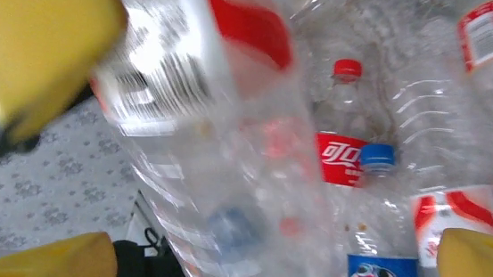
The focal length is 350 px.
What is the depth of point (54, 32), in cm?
7.5
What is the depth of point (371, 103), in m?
0.376
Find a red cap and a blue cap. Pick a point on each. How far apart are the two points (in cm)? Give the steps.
Red cap: pixel (346, 67), depth ≈ 35.8 cm
Blue cap: pixel (377, 156), depth ≈ 30.7 cm
Gap in the image plane ≈ 8.8 cm
Depth gap = 35.8 - 30.7 = 5.1 cm
Total distance = sqrt(gap in the image plane^2 + depth gap^2) = sqrt(8.8^2 + 5.1^2) = 10.2 cm
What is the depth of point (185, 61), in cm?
8.5
